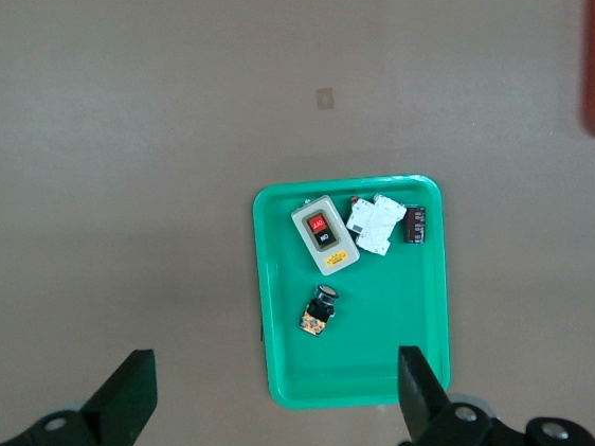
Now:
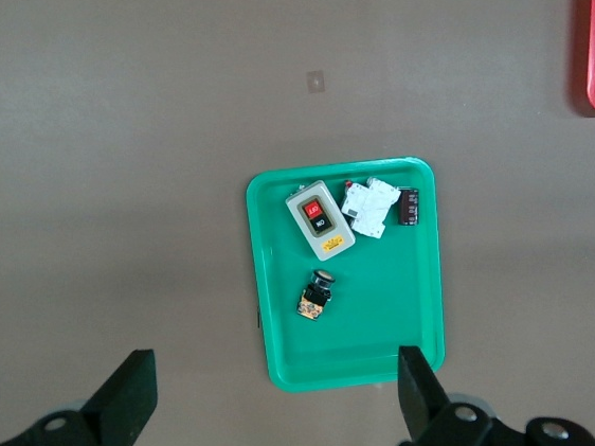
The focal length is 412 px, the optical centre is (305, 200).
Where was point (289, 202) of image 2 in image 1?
[294, 216]
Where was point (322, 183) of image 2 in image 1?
[327, 198]
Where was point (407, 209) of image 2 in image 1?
[413, 227]
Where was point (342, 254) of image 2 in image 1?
[346, 270]
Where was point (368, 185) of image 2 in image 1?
[374, 202]
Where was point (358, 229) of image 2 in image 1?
[362, 245]
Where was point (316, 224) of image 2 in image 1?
[320, 238]
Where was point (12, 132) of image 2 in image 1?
[36, 141]
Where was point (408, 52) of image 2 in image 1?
[417, 71]
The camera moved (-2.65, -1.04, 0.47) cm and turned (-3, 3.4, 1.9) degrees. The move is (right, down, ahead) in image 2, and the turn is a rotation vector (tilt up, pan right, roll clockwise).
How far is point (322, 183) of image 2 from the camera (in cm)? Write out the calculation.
Same point in image 1: (327, 198)
Lens distortion: small
Corrected for the turn = (327, 198) rotated by (3, -3.4, -1.9) degrees = (302, 176)
Shift in x = 302 − 322 = -20 px
Pixels from centre = 302 − 305 = -3 px
Depth = (focal length × move right − pixels from centre × move ahead) ÷ shift = (412 × (-2.65) − (-3) × 0.47) ÷ (-20) = (-1091.8 − (-1.41)) ÷ (-20) = -1090.39 ÷ (-20) = 54.5 cm
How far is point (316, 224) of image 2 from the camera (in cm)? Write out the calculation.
Same point in image 1: (320, 238)
Lens distortion: small
Corrected for the turn = (320, 238) rotated by (3, -3.4, -1.9) degrees = (296, 216)
Shift in x = 296 − 316 = -20 px
Pixels from centre = 296 − 305 = -9 px
Depth = (focal length × move right − pixels from centre × move ahead) ÷ shift = (412 × (-2.65) − (-9) × 0.47) ÷ (-20) = (-1091.8 − (-4.23)) ÷ (-20) = -1087.57 ÷ (-20) = 54.4 cm
